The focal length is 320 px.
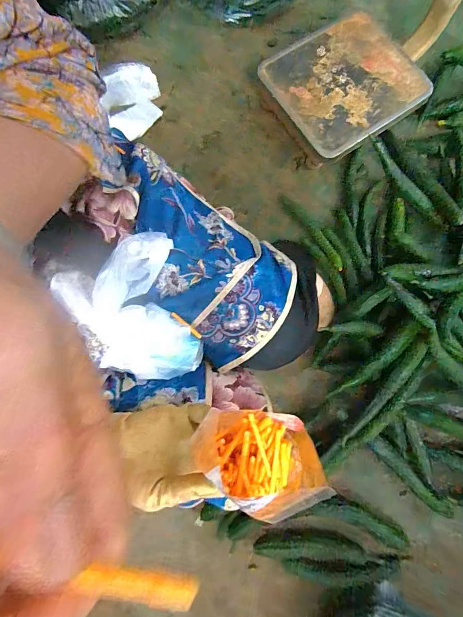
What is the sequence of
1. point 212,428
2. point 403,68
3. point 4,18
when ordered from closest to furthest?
point 4,18 → point 212,428 → point 403,68

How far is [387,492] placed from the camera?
2.216 feet

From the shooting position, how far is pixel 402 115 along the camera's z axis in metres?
0.62

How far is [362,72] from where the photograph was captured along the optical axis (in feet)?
2.04

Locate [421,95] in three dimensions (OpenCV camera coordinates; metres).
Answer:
(0.428, -0.479, 0.590)

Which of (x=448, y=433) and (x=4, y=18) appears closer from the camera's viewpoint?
(x=4, y=18)

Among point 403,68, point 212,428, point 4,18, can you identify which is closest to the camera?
point 4,18

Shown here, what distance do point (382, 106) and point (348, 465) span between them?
2.511 feet

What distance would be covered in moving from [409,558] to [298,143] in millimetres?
889

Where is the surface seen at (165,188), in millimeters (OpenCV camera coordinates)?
(-68, -134, 339)

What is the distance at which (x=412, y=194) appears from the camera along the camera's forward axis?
652mm

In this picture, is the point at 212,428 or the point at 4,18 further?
the point at 212,428

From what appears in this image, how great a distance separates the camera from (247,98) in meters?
0.74

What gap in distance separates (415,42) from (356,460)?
3.230 feet

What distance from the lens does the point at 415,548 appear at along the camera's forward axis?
658mm

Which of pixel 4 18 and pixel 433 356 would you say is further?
pixel 433 356

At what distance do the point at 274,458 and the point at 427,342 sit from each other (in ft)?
1.74

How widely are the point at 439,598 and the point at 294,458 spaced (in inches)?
27.08

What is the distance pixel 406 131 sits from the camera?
0.67 metres

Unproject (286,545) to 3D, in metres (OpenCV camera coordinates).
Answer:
(0.117, 0.432, 0.693)

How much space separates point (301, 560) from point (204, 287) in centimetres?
62.1

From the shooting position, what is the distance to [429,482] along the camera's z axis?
0.65 m

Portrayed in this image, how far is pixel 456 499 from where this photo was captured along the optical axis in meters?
0.64
